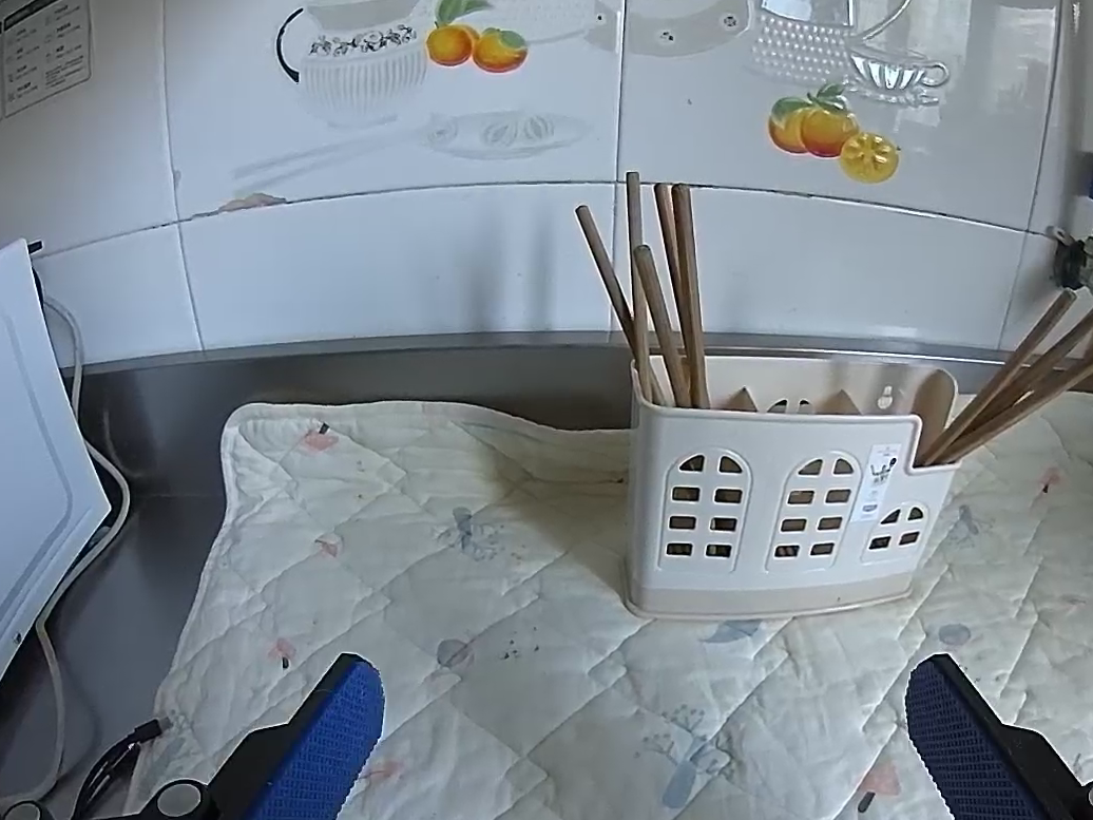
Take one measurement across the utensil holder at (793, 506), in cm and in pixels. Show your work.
True span ≈ 15.5 cm
Edges: (788, 615), (796, 358)
Apparent span = √((796 - 788)² + (615 - 358)²) = 257 px
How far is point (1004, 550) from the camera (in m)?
0.447
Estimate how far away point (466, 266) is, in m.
0.422
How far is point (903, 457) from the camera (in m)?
0.333
